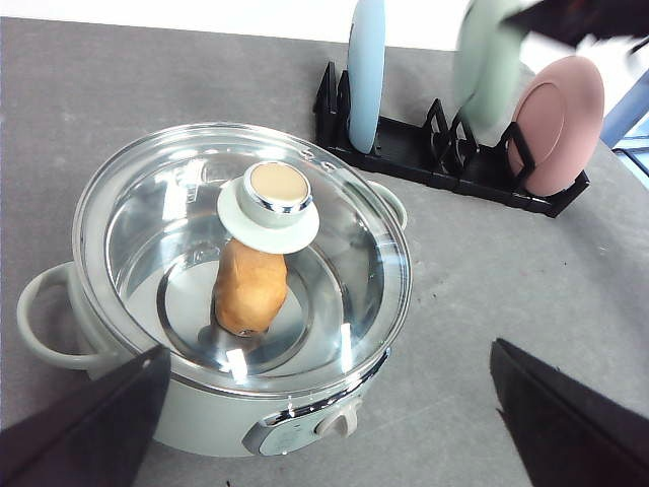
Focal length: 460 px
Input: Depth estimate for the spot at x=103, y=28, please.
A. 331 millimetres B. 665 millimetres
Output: B
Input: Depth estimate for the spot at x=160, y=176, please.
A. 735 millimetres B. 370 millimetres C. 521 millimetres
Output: B
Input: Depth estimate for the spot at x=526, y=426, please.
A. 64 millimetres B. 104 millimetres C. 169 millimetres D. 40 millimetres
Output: B
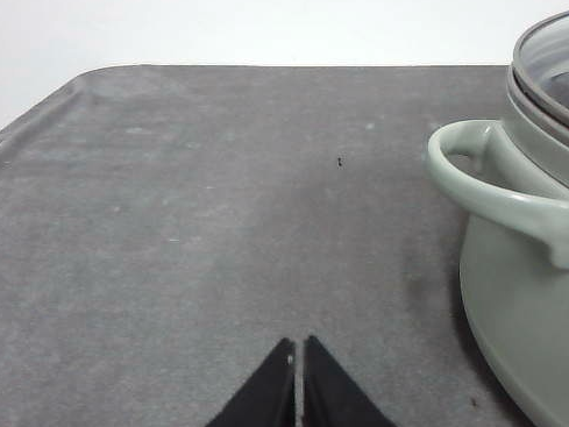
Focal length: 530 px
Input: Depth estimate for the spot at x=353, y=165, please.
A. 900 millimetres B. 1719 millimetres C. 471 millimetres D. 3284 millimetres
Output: C
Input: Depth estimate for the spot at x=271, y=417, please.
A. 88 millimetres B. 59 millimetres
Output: A
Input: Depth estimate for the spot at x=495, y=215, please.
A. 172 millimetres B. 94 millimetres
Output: A
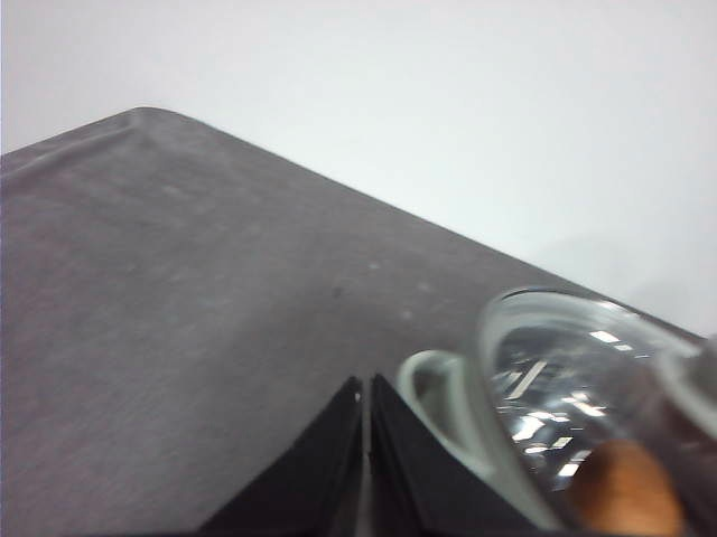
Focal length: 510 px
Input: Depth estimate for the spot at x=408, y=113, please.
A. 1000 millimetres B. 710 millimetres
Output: B
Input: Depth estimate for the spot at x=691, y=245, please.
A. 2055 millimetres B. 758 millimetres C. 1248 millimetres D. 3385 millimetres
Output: B
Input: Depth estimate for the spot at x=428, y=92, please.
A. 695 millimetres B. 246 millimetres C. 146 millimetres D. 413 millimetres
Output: A
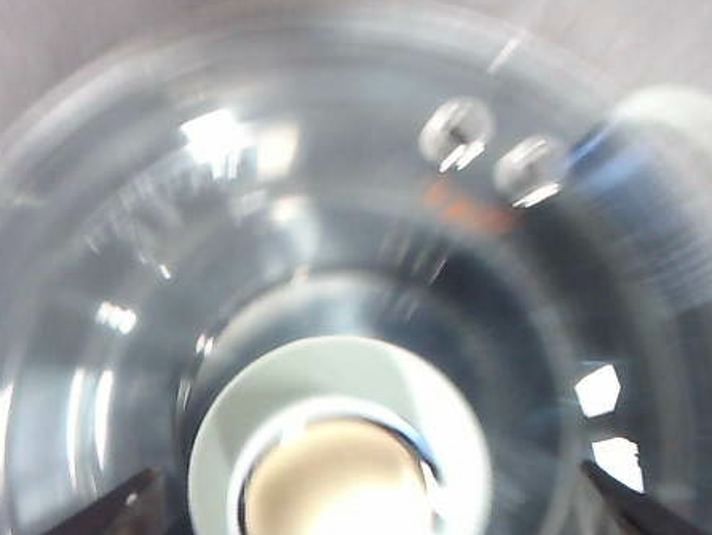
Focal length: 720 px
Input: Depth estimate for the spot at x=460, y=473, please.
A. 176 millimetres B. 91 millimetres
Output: A
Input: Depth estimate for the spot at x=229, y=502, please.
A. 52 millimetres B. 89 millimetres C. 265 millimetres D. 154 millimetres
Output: D
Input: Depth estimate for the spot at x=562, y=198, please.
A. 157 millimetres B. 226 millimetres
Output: B
